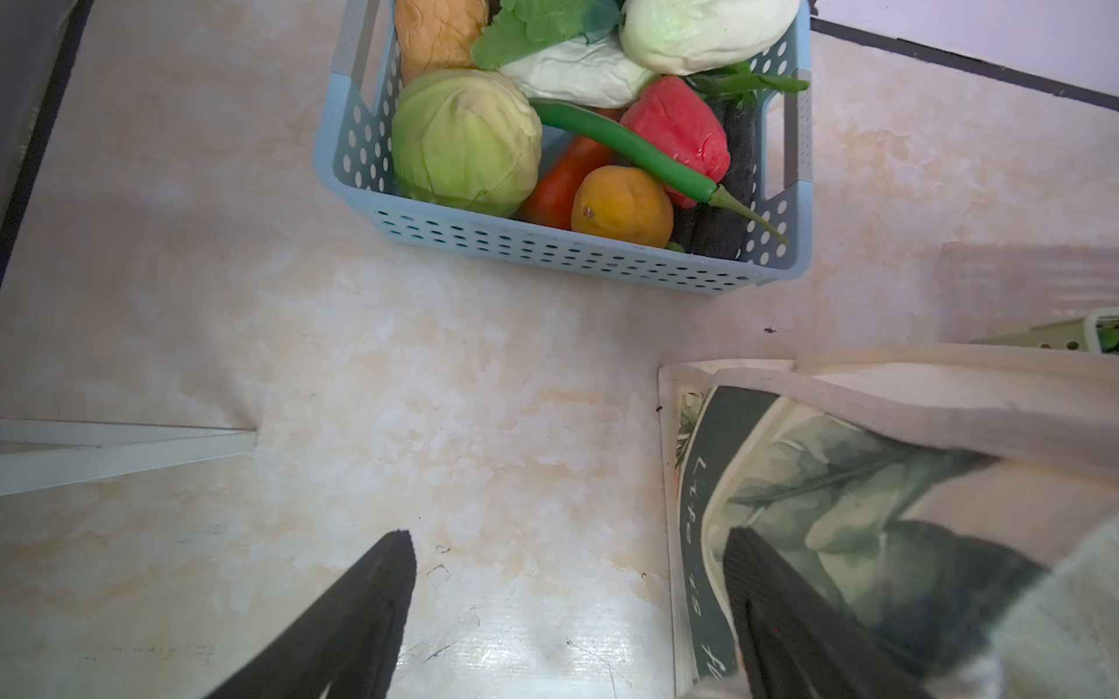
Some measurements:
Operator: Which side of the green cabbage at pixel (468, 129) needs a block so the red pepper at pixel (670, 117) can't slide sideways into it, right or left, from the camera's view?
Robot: right
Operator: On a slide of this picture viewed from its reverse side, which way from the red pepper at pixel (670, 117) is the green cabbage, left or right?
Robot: right
